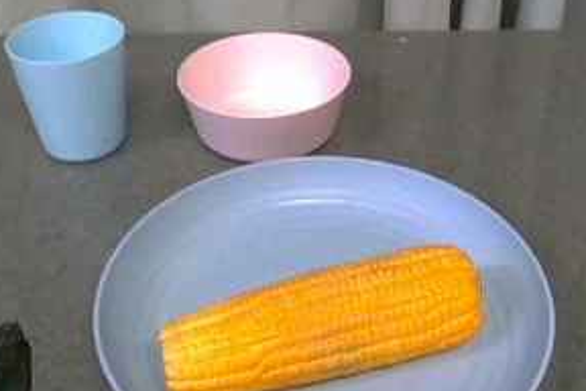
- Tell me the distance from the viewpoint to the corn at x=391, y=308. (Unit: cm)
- It's roughly 37.0 centimetres from the lens.
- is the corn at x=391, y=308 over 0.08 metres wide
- no
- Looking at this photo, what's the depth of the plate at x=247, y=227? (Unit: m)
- The camera is 0.476 metres from the plate at x=247, y=227.
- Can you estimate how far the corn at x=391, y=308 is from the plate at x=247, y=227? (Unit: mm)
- Best guess: 131 millimetres.
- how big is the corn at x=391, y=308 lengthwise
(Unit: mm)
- I'd put the corn at x=391, y=308 at 149 millimetres.
